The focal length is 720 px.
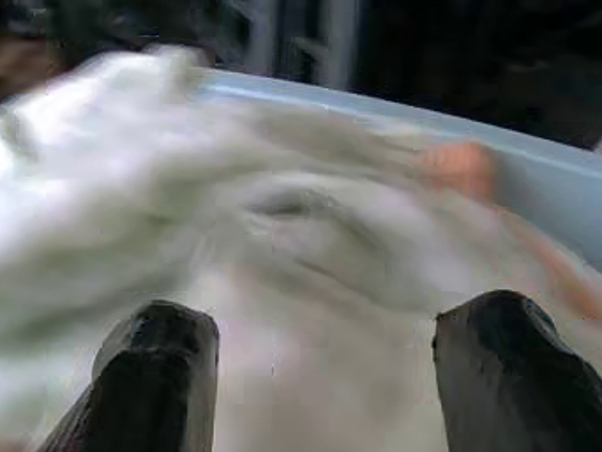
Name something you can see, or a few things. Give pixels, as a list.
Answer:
- pale cloth (292, 237)

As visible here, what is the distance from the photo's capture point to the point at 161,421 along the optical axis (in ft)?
0.22

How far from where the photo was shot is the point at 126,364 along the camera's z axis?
0.07 metres

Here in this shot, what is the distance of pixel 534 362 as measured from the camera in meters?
0.08

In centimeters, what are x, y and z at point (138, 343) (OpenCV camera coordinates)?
(-1.8, 1.3, 7.9)

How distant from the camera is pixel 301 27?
113.0 centimetres

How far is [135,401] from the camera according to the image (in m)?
0.07

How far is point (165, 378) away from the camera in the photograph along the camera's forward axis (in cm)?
7.2

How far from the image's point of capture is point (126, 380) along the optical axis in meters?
0.07

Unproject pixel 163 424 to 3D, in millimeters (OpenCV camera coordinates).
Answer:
(-13, 19, 66)

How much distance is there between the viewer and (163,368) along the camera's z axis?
7.4 centimetres
